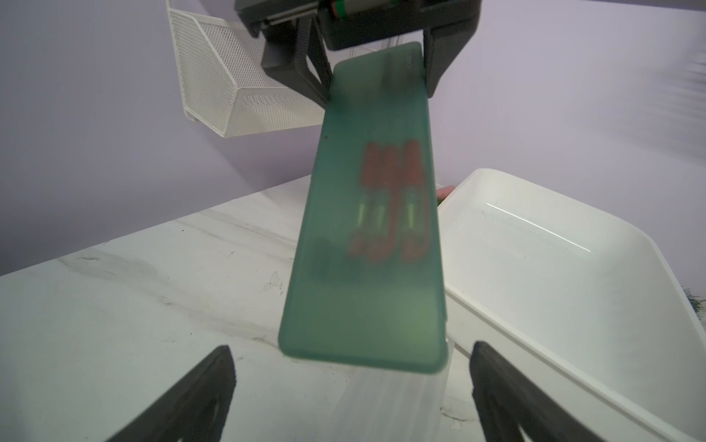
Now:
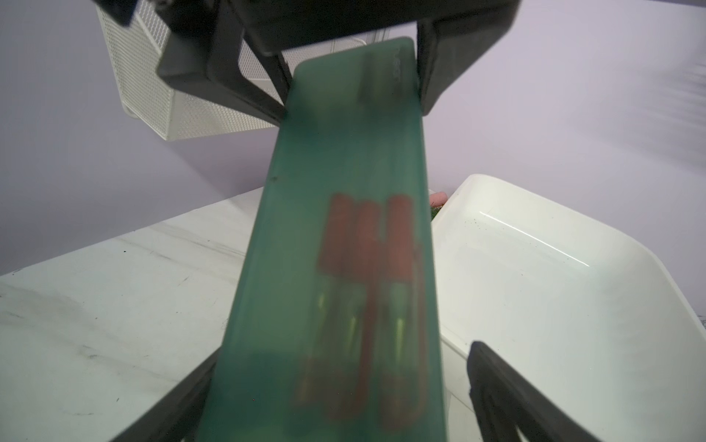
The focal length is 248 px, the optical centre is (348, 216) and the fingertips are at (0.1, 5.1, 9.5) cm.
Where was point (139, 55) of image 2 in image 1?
[205, 68]
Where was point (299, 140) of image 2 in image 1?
[340, 113]
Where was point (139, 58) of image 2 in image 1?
[205, 70]
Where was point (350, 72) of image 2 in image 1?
[375, 67]
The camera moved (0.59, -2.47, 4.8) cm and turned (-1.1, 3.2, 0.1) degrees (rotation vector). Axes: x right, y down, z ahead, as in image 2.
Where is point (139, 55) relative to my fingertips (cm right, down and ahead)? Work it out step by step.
Same point in image 1: (205, 68)
Lens distortion: small
Corrected for the turn = (205, 68) rotated by (1.1, -3.2, -0.1) degrees = (184, 56)
Shift in x = 184 - 139 = 45 px
Pixels from centre = 184 - 348 = -164 px
Depth = (focal length · move right - pixels from centre · move ahead) / shift = (248 · 0.59 - (-164) · 4.8) / 45 = (146.32 - (-787.2)) / 45 = 933.52 / 45 = 20.7 cm
Right of the camera ≈ -17.5 cm
Down from the camera ≈ -12.5 cm
From the fingertips = (right, down, depth) - fingertips = (-17.5, -12.5, 20.7) - (0.1, 5.1, 9.5) = (-17.6, -17.6, 11.2) cm
Would closing now pinch that exact spot? no
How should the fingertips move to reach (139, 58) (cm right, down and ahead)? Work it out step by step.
Same point in image 1: (205, 70)
Lens distortion: small
Corrected for the turn = (205, 70) rotated by (1.1, -3.2, -0.1) degrees = (184, 58)
Shift in x = 184 - 139 = 45 px
Pixels from centre = 184 - 348 = -164 px
Depth = (focal length · move right - pixels from centre · move ahead) / shift = (248 · 0.59 - (-164) · 4.8) / 45 = (146.32 - (-787.2)) / 45 = 933.52 / 45 = 20.7 cm
Right of the camera ≈ -17.6 cm
Down from the camera ≈ -12.3 cm
From the fingertips = (right, down, depth) - fingertips = (-17.6, -12.3, 20.7) - (0.1, 5.1, 9.5) = (-17.7, -17.4, 11.2) cm
Would closing now pinch that exact spot? no
